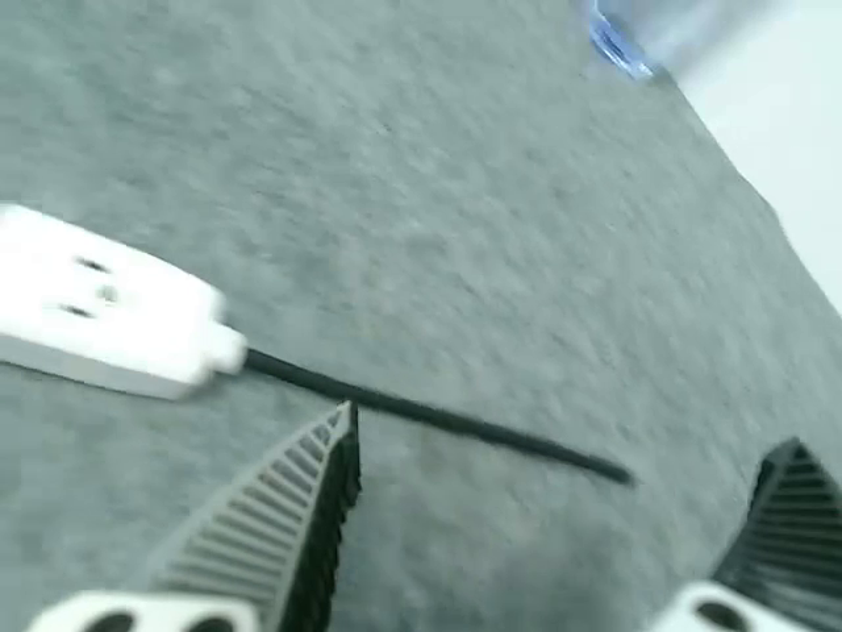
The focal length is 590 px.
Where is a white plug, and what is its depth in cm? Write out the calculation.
Position in the image: (95, 312)
Edges: (95, 385), (131, 249)
Apparent span = sqrt((131 - 95)^2 + (385 - 249)^2) = 141 px
True span: about 3.3 cm
Depth = focal length * true span / apparent span = 590 * 3.3 / 141 = 13.8 cm
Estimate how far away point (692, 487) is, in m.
0.235
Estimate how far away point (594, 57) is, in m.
0.346
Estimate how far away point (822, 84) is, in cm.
35.5
